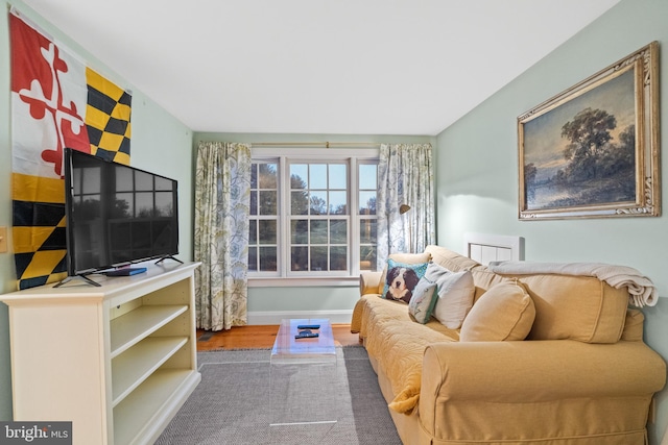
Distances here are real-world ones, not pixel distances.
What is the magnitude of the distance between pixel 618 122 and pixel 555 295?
95 cm

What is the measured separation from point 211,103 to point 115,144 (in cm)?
95

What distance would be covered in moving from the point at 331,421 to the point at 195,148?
10.9 ft

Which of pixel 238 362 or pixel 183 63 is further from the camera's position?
pixel 238 362

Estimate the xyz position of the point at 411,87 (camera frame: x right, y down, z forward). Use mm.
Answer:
(647, -1129, 2576)

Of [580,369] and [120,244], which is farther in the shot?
[120,244]

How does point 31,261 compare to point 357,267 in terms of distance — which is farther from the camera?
point 357,267

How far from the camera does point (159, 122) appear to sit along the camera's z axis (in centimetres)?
299

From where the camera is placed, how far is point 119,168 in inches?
75.5

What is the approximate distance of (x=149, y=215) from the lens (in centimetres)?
221

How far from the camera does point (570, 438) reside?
55.5 inches

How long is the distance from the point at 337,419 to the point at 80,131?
98.8 inches

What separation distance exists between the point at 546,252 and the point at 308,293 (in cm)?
261

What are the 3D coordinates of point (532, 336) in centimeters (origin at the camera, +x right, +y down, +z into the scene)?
(107, 61, 166)

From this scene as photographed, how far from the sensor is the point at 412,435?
154 centimetres

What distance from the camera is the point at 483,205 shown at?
2.94 meters

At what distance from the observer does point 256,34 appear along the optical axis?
187cm

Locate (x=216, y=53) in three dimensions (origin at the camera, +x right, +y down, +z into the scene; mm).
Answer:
(-786, -1131, 2072)

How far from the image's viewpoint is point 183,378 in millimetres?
2391

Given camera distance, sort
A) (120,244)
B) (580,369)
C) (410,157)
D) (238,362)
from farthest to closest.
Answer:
(410,157)
(238,362)
(120,244)
(580,369)

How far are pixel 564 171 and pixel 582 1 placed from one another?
3.02 feet

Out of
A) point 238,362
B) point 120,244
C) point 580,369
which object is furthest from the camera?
point 238,362

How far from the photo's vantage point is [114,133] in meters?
2.30
